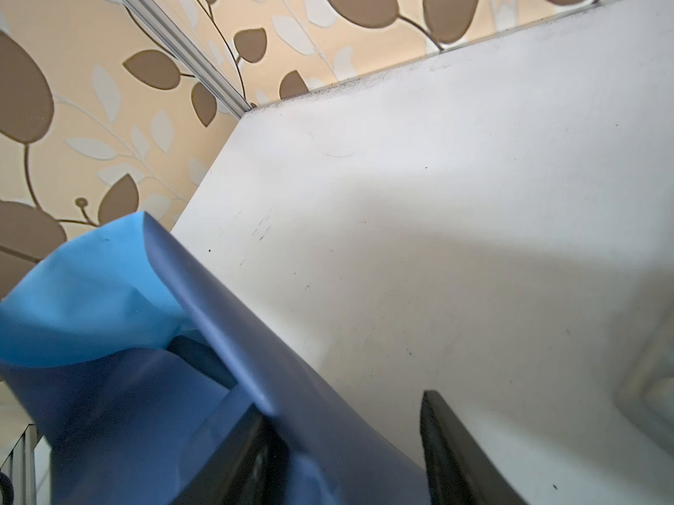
the point at (x=265, y=265) depth estimate: 0.358 meters
the point at (x=158, y=58) depth value: 0.601 meters
viewer distance to the point at (x=177, y=92): 0.635 meters
camera range to the point at (x=128, y=124): 0.583 meters
farther item, the point at (x=237, y=66) vs the point at (x=322, y=35): the point at (x=237, y=66)
3D distance between the point at (x=237, y=66) and the point at (x=265, y=265): 0.463 meters
the point at (x=590, y=387) → the point at (x=177, y=92) length: 0.798 meters
